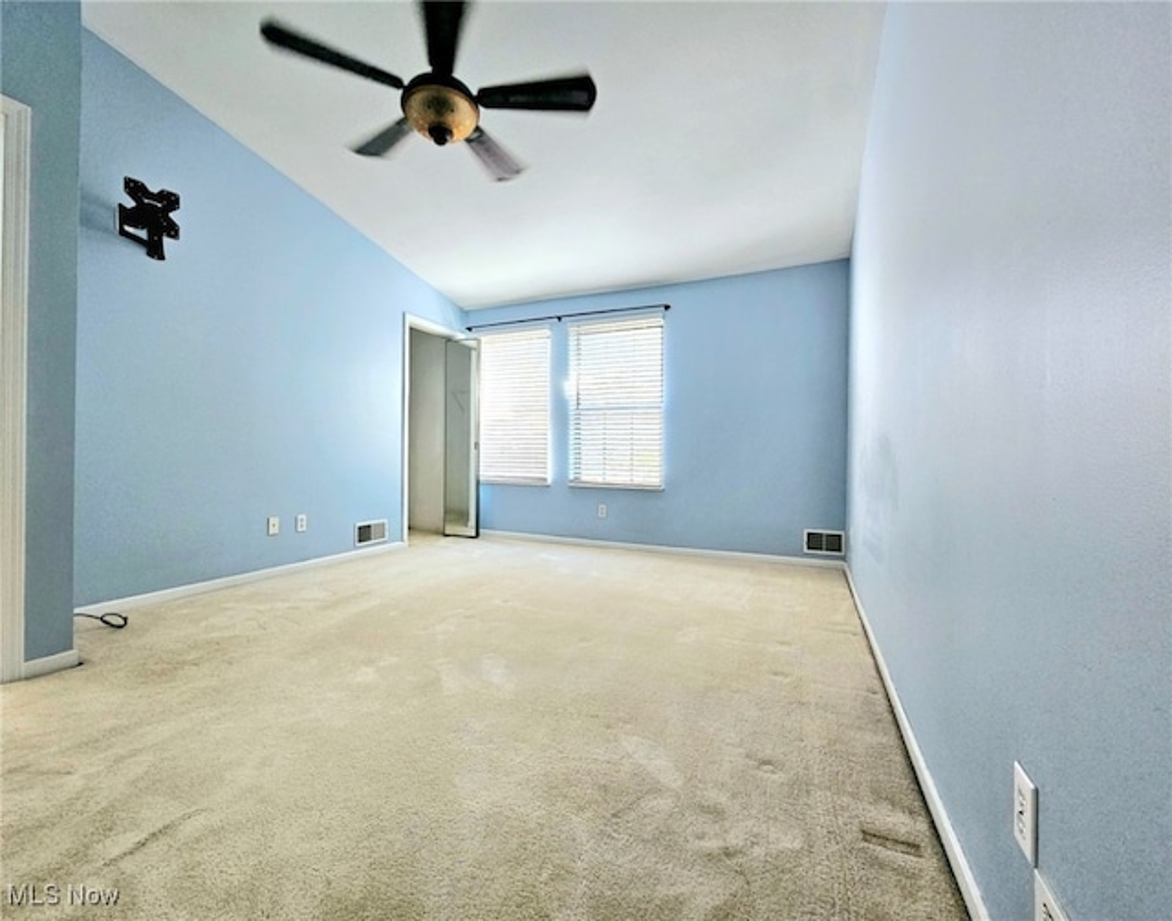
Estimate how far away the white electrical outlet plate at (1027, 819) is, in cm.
76.7
